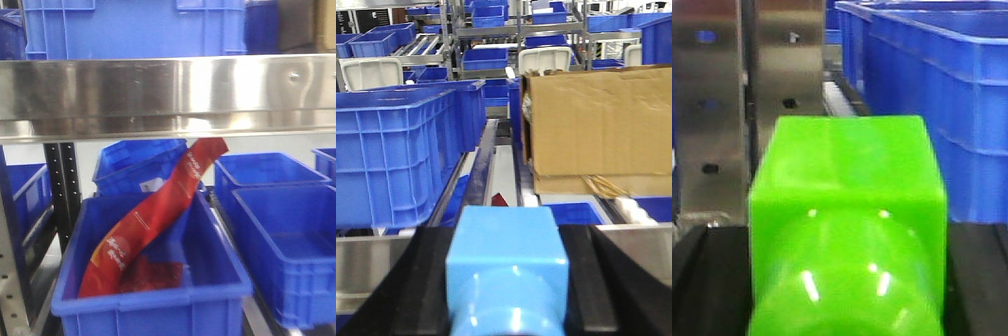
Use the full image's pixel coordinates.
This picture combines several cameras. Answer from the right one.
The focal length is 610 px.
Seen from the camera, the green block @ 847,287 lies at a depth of 0.084 m.
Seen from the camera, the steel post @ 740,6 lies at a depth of 0.401 m.
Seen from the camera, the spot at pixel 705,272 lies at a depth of 0.100 m.
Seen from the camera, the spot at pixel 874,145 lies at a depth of 0.107 m.
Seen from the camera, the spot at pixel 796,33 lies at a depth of 0.428 m.
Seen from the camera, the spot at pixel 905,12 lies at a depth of 0.798 m.
